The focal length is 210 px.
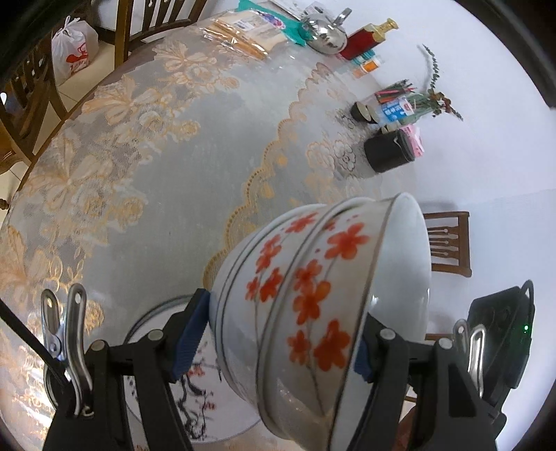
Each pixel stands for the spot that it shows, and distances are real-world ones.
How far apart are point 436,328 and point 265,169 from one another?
3.972 feet

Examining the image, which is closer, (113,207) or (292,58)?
(113,207)

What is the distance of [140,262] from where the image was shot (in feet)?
0.61

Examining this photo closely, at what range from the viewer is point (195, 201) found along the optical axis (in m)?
0.22

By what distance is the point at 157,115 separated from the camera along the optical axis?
0.20 meters

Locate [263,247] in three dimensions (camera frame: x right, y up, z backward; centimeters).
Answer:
(-0.2, -0.5, -9.1)

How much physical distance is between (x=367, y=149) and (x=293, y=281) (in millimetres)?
486

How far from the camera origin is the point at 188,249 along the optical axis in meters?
0.22

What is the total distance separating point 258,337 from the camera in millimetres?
70

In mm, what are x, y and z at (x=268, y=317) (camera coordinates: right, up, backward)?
(0, -28, -69)

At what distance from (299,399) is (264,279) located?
0.05 m

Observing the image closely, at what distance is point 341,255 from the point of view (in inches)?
2.50

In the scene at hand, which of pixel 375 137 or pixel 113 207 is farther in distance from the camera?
pixel 375 137

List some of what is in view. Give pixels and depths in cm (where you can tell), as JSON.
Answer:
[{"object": "plum branch", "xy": [195, 389], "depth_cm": 17.3}, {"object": "red bottle", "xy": [364, 37]}, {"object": "black canister", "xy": [389, 151], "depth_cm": 39.4}, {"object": "steel kettle", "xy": [325, 35]}]

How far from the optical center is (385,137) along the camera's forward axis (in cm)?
39.1

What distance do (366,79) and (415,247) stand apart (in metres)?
0.82

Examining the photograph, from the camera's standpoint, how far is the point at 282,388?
0.199 ft
